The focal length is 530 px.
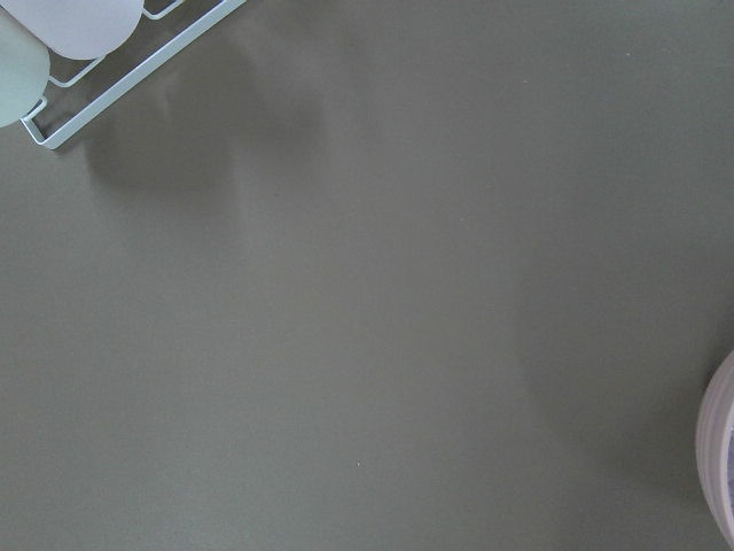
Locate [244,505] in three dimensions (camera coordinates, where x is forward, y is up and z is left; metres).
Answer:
(0.396, -0.168, 0.091)

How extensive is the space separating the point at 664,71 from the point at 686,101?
26 millimetres

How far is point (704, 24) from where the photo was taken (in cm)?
37.5

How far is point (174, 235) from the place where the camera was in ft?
1.342

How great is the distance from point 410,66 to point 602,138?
0.487ft

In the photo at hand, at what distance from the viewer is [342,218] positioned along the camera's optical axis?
0.396 meters

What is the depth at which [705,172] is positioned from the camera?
0.371 meters

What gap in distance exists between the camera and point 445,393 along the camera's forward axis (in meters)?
0.384

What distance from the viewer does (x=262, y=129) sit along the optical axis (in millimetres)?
405

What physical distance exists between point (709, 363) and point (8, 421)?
52.3 cm

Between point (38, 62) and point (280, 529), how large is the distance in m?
0.353

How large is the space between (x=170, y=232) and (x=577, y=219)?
0.991ft

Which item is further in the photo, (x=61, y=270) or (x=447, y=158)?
(x=61, y=270)

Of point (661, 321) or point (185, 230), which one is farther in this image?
point (185, 230)

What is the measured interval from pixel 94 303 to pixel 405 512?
0.928ft

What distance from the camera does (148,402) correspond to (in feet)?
1.332

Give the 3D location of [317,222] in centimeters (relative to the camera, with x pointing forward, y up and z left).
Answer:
(39.8, 4.2, 3.8)

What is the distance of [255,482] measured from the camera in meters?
0.396

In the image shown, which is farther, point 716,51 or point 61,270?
point 61,270

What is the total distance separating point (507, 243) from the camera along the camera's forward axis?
383 mm

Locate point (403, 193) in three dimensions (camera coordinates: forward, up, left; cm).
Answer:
(39.2, 6.3, -2.6)
